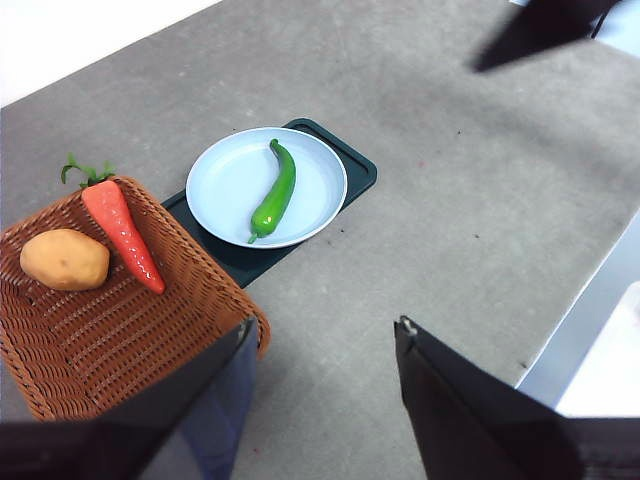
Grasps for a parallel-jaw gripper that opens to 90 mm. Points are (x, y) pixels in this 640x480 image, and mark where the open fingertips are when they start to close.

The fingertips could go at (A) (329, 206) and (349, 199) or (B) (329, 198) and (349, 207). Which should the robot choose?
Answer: B

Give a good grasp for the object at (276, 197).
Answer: [[264, 190], [305, 185]]

